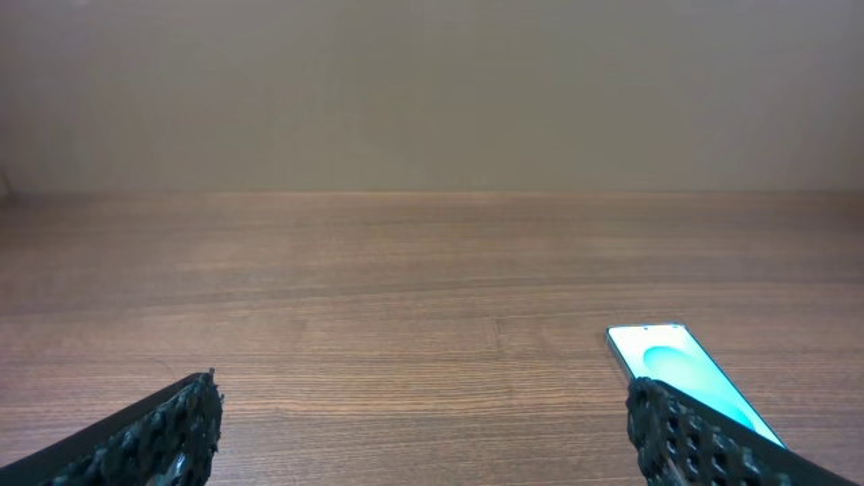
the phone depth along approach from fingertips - 20.2cm
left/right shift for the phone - right by 17.8cm
